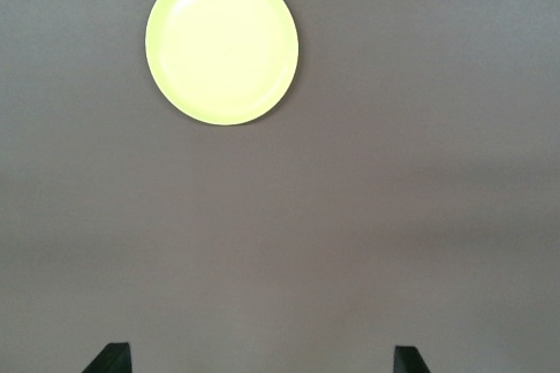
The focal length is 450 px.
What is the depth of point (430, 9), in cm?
54.8
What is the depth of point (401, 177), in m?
0.611
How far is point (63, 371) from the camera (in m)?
0.694
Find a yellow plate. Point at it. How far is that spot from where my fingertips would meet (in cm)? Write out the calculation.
Where the fingertips would meet: at (267, 357), depth ≈ 16.4 cm
Yellow plate: at (220, 32), depth ≈ 54.9 cm
Ahead = object depth - fingertip depth = 54.9 - 16.4 = 38.5 cm
Right of the fingertips ≈ -8.3 cm
Down from the fingertips ≈ -26.1 cm
Straight-line distance = √(ahead² + right² + down²) = √(38.5² + (-8.3)² + (-26.1)²) = 47.2 cm
